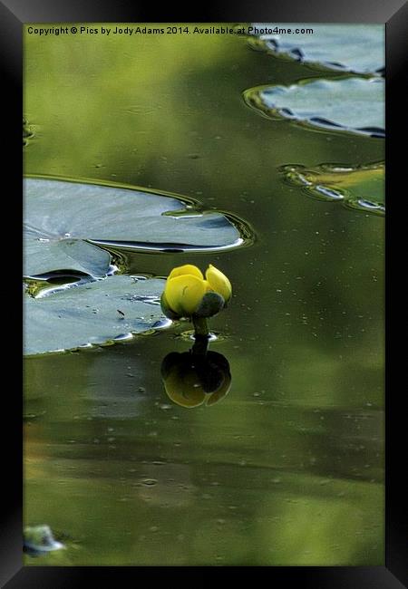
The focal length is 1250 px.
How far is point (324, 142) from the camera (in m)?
0.940
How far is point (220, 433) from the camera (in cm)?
70.8
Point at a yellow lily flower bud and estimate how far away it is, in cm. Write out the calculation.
Location: (195, 294)
Edge pixels: (161, 300), (231, 287)
Size in the image = sqrt((231 - 161)**2 + (300 - 287)**2) = 71 px
True size ~ 4.3 cm
Depth = focal length * true size / size in the image = 1250 * 4.3 / 71 = 75.7 cm
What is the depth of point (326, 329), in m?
0.781
